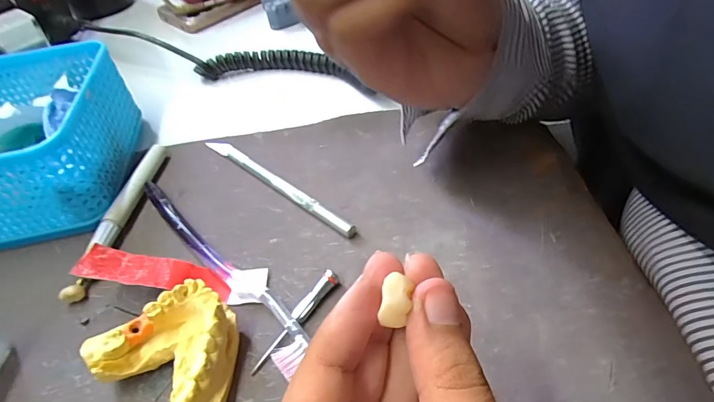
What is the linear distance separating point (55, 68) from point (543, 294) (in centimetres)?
35.4

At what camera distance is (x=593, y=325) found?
0.649 feet

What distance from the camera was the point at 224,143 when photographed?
0.30 metres

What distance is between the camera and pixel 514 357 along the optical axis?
19.2 cm

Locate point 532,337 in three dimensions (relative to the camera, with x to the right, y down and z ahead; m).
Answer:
(0.080, 0.063, 0.197)

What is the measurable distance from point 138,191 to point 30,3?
0.27m

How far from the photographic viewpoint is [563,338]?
19.5 centimetres

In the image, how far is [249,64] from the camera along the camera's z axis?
37.8cm

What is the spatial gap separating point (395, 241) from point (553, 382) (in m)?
0.10

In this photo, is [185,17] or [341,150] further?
[185,17]

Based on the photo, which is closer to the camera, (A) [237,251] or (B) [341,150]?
(A) [237,251]

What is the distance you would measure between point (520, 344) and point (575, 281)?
0.05 metres

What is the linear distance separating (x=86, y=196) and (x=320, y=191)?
13.6 centimetres

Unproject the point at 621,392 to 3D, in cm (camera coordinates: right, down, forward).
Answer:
(10.9, 7.9, 17.7)

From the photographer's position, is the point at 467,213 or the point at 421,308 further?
the point at 467,213

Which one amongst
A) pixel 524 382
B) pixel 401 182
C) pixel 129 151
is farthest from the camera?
pixel 129 151

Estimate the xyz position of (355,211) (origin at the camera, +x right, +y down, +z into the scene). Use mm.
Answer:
(-1, 6, 256)

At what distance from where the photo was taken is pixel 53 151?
0.742ft

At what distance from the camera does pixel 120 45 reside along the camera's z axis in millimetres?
425

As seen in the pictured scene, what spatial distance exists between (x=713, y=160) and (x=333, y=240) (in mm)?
172

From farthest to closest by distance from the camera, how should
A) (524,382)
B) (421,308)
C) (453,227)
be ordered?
1. (453,227)
2. (524,382)
3. (421,308)

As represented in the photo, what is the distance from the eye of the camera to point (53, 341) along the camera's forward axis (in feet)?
0.70

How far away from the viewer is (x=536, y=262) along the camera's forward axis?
22.3 centimetres
